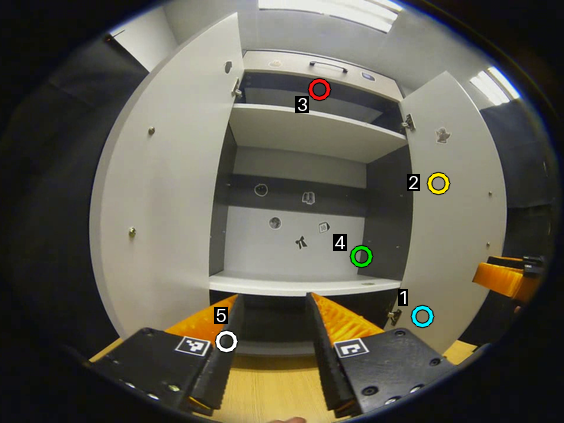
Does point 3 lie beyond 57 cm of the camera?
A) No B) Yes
A)
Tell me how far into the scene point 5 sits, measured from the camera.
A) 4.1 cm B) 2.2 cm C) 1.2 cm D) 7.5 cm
D)
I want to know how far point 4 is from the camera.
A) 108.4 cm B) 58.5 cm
B)
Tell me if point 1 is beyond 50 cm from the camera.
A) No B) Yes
A)
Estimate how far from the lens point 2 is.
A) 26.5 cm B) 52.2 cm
A)
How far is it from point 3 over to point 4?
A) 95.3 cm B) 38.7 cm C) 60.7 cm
C)
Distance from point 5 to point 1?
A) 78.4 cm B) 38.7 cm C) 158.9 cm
B)
